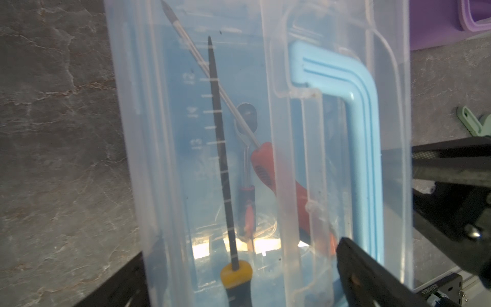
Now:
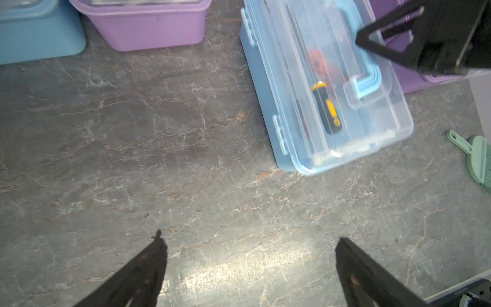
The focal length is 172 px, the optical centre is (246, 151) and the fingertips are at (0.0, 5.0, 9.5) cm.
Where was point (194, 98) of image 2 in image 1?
[45, 30]
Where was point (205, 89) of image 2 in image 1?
[71, 14]
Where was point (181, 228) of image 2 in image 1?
[38, 263]
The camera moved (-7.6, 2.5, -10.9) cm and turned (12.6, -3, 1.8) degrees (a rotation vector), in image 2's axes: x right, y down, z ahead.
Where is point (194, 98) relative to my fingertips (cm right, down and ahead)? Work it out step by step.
Match in image 1: (45, 30)
Lens distortion: small
Without the rotation = (45, 30) rotated by (-12.6, 3, -1.8) degrees = (82, 89)
Disparity in x = 82 − 194 = -112 px
Pixels from centre = 82 − 246 = -164 px
Depth = (focal length × move right − pixels from centre × move ahead) ÷ disparity = (172 × (-7.6) − (-164) × (-10.9)) ÷ (-112) = (-1307.2 − 1787.6) ÷ (-112) = -3094.8 ÷ (-112) = 27.6 cm
Right of the camera ≈ -8.4 cm
Down from the camera ≈ -7.9 cm
From the fingertips = (right, down, depth) − fingertips = (-8.4, -7.9, 27.6) − (0.0, 5.0, 9.5) = (-8.4, -12.9, 18.1) cm
Would the fingertips close on that exact spot? no
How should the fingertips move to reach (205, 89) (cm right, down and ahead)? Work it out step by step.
Match in image 1: (71, 14)
Lens distortion: small
Without the rotation = (71, 14) rotated by (-12.6, 3, -1.8) degrees = (105, 76)
Disparity in x = 105 − 205 = -100 px
Pixels from centre = 105 − 246 = -141 px
Depth = (focal length × move right − pixels from centre × move ahead) ÷ disparity = (172 × (-7.6) − (-141) × (-10.9)) ÷ (-100) = (-1307.2 − 1536.9) ÷ (-100) = -2844.1 ÷ (-100) = 28.4 cm
Right of the camera ≈ -6.7 cm
Down from the camera ≈ -9.5 cm
From the fingertips = (right, down, depth) − fingertips = (-6.7, -9.5, 28.4) − (0.0, 5.0, 9.5) = (-6.7, -14.5, 18.9) cm
Would the fingertips close on that exact spot? no
